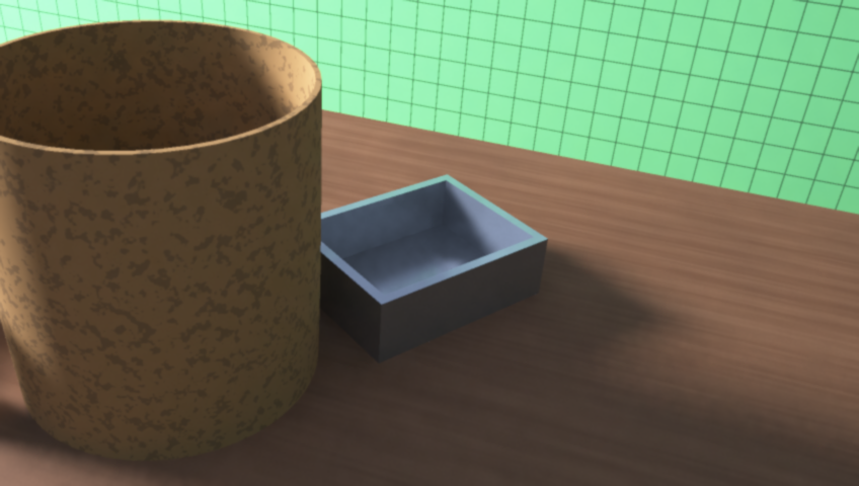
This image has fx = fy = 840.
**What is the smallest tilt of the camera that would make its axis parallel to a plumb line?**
58 deg

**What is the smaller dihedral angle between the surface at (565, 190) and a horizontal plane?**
0 deg

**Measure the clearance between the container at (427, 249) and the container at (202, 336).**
7 millimetres

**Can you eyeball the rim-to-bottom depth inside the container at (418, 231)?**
24 millimetres

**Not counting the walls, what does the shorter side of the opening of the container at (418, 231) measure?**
59 millimetres

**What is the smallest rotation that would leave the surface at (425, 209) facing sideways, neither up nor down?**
0 deg

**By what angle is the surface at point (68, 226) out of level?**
90 deg

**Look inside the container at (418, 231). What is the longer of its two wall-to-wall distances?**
77 millimetres

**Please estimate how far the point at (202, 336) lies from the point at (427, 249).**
150 millimetres

